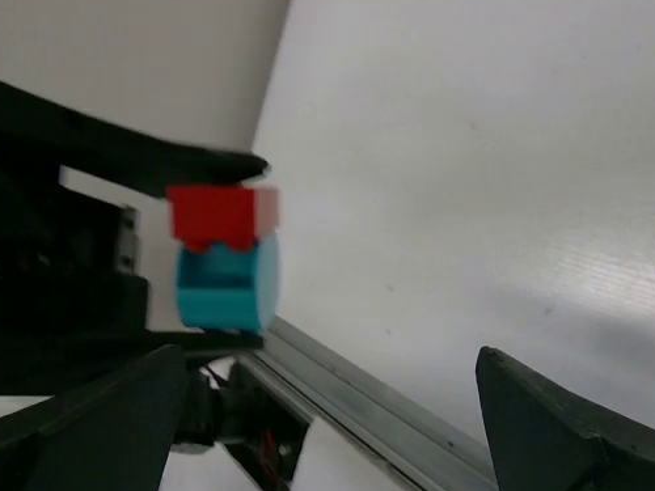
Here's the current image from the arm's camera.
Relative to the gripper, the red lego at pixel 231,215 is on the left.
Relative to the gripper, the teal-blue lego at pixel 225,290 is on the left.
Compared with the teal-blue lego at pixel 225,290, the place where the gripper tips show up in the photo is lower.
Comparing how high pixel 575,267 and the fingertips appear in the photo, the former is higher.
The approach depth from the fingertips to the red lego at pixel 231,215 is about 64 millimeters.
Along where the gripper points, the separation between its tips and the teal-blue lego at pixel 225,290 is 46 millimeters.
